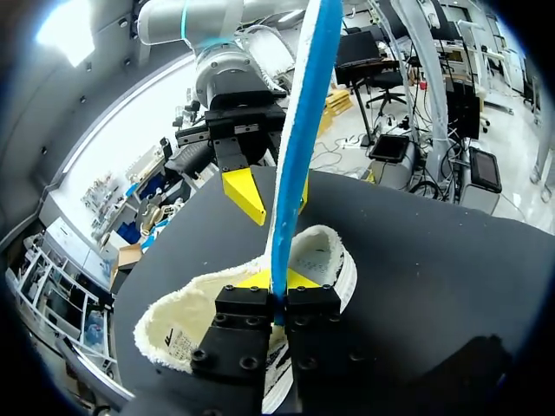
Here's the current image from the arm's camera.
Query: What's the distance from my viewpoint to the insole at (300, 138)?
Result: 4.9 centimeters.
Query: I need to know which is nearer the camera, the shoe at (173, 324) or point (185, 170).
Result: That would be the shoe at (173, 324).
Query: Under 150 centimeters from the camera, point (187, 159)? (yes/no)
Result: yes
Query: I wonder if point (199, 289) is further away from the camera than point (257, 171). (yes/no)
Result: no
